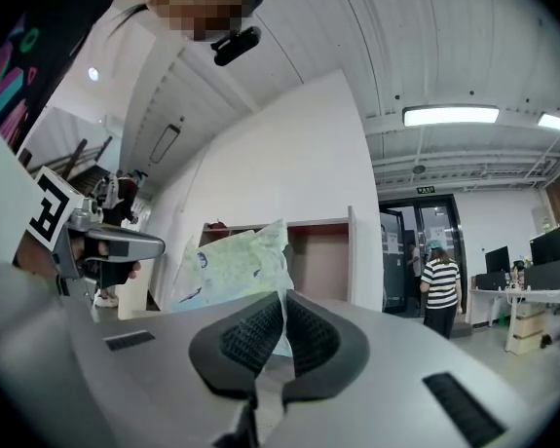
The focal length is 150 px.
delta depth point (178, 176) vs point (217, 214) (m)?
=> 1.47 metres
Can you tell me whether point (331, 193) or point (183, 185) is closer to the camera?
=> Point (331, 193)
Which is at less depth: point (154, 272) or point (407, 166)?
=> Point (154, 272)
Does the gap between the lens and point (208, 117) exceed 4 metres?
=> No
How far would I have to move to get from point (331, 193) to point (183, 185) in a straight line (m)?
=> 2.47 metres
